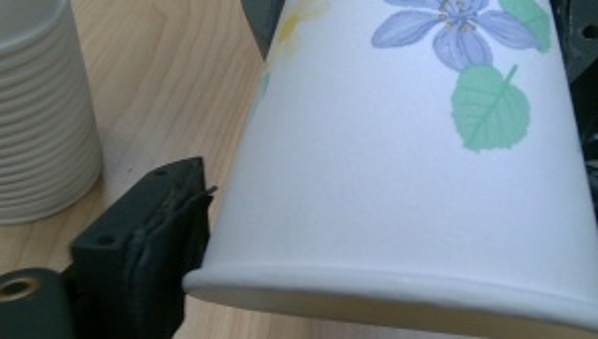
Question: What's the distance to the spot at (566, 156) from the camera position? Give it in cm. Reply in plain English.
Answer: The camera is 6.5 centimetres from the spot at (566, 156).

Question: Depth of the spot at (407, 69) from the viewer? Give it in cm. Reply in plain English.
Answer: Roughly 6.5 centimetres from the viewpoint.

Question: What distance is the spot at (352, 5) from the camera at? Give it in cm. Reply in plain English.
Answer: Approximately 7.3 centimetres.

Question: Does the spot at (544, 13) appear closer to the camera than the spot at (55, 83) in this picture?
Answer: Yes

Question: What is the direct line distance between the spot at (566, 156) and the spot at (55, 83)? Give it in cm. Reply in plain English.
Answer: The distance is about 16.9 centimetres.

Question: the depth at the spot at (328, 150)? Give it in cm. Reply in plain English.
Answer: Depth: 6.3 centimetres.

Question: What distance separates the spot at (407, 69) from the spot at (229, 293)? Give it in cm. Reply in plain English.
Answer: My estimate is 4.4 centimetres.

Question: What's the straight distance from the spot at (544, 13) over to the spot at (352, 5)? Give it in cm. Reply in plain English.
Answer: I get 3.4 centimetres.

